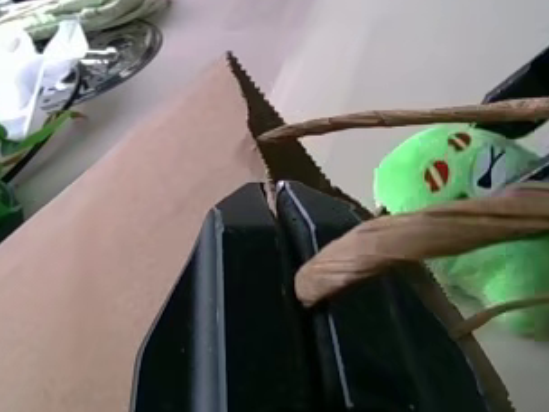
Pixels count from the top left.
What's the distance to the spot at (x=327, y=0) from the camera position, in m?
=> 0.638 m
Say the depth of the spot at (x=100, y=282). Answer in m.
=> 0.152 m
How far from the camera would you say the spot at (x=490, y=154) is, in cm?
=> 29.6 cm
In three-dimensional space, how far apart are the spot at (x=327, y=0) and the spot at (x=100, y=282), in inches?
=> 21.0 in
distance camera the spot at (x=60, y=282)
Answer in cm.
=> 16.6 cm
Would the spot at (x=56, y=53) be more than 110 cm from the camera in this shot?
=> No
